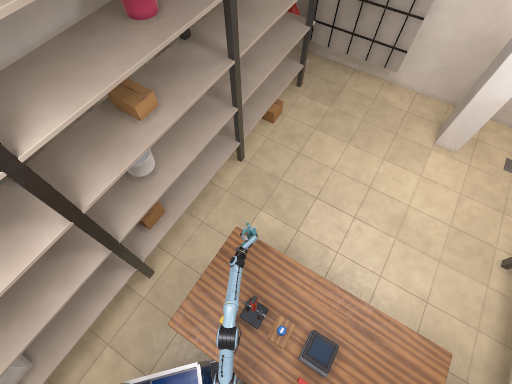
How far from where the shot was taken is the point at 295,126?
3719 mm

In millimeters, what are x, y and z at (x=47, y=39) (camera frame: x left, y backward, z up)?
(1211, -1684, 886)

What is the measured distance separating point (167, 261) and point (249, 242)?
136.8 cm

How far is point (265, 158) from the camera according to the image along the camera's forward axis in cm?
347.2

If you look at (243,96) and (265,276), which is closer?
(265,276)

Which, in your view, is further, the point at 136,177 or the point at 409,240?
the point at 409,240

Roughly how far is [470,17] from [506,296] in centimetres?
287.6

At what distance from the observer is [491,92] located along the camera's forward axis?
2816mm

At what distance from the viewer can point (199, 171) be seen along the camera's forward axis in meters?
2.942

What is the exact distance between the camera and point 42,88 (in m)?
1.380

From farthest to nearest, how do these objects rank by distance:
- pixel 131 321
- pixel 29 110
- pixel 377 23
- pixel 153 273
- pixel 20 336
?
pixel 377 23, pixel 153 273, pixel 131 321, pixel 20 336, pixel 29 110

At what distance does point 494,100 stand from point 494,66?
318 mm

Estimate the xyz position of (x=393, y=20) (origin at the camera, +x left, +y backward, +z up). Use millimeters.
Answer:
(-1586, -3344, 1978)

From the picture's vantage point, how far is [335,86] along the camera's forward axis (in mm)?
4084

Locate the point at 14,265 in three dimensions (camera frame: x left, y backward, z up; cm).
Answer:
(122.2, -146.7, -37.2)

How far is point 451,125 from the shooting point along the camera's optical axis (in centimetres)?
328.5

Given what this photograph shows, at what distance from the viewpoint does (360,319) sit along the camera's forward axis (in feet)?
6.137

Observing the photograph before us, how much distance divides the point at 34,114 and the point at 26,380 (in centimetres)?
196.6

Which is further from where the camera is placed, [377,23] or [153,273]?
[377,23]

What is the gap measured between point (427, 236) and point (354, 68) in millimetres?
2633

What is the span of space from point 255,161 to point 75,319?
2285 mm

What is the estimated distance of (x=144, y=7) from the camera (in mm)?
1604

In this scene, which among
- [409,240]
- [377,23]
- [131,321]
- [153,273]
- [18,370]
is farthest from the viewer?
[377,23]
